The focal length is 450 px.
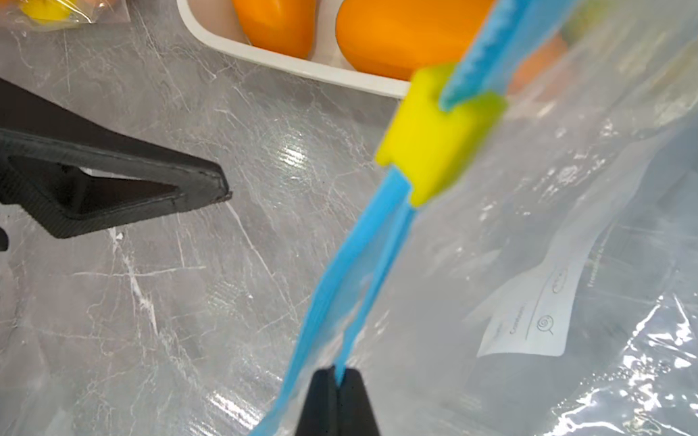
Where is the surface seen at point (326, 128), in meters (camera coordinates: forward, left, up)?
(0.351, 0.019, 0.068)

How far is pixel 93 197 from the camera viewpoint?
0.162m

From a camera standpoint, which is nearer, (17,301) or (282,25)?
(282,25)

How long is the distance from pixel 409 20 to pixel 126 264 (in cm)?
29.9

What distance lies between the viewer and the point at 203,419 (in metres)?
0.361

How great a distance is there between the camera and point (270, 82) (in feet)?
1.214

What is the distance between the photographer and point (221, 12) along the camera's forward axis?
13.10 inches

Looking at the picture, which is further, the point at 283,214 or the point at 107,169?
the point at 283,214

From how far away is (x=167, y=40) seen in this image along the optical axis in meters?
0.406

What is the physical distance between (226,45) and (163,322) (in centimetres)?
21.4

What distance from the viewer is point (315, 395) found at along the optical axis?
0.296 feet

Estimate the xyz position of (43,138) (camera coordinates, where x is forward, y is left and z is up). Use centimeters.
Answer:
(12.8, 8.9, 2.2)

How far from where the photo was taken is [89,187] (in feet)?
0.534

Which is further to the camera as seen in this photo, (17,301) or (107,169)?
(17,301)

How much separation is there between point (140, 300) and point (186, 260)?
5.1cm

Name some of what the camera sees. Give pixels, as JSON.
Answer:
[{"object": "yellow slider", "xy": [440, 137]}]

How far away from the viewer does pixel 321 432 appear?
3.20 inches

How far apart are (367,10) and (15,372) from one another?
0.418 meters
